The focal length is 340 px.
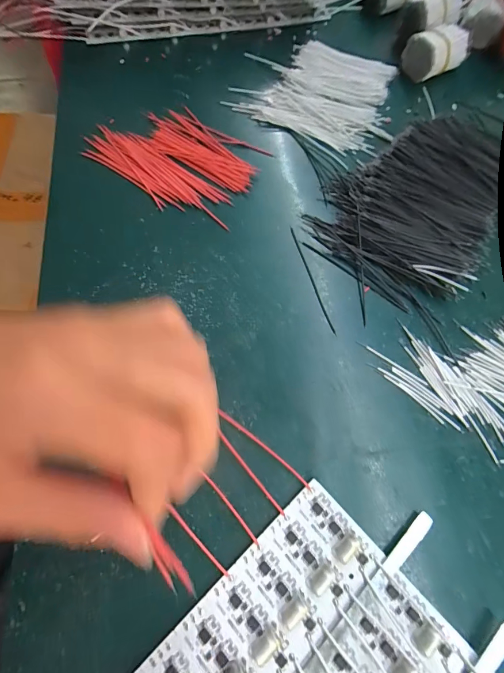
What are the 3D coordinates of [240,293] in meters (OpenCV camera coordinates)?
(-0.007, -0.027, 0.220)

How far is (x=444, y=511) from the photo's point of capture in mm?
175

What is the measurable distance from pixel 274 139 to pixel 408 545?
0.945 ft

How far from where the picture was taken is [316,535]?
6.57 inches

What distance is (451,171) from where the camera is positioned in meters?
0.24

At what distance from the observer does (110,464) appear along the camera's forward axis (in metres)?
0.10

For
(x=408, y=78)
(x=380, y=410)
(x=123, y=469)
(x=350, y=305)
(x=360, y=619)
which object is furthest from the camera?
(x=408, y=78)

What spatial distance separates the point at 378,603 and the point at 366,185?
0.25m

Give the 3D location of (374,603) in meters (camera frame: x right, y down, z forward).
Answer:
(0.056, 0.121, 0.155)

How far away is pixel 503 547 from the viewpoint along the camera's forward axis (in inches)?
6.71

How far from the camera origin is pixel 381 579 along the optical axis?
15.9 cm

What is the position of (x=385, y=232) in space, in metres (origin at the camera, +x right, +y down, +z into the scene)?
(0.091, -0.071, 0.233)

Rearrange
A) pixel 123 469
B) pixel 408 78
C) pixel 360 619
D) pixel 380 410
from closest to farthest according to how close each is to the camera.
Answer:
1. pixel 123 469
2. pixel 360 619
3. pixel 380 410
4. pixel 408 78

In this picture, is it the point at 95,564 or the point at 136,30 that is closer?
the point at 95,564

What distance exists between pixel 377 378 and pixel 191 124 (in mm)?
235

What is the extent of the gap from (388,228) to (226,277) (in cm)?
11.5

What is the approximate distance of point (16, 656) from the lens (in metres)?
0.15

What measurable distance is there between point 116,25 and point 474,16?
0.32m

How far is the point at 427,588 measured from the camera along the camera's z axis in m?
0.16

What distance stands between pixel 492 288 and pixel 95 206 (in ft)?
0.89

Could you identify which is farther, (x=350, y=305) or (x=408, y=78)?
(x=408, y=78)

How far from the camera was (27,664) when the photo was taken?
14.6 centimetres

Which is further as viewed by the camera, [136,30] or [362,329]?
[136,30]
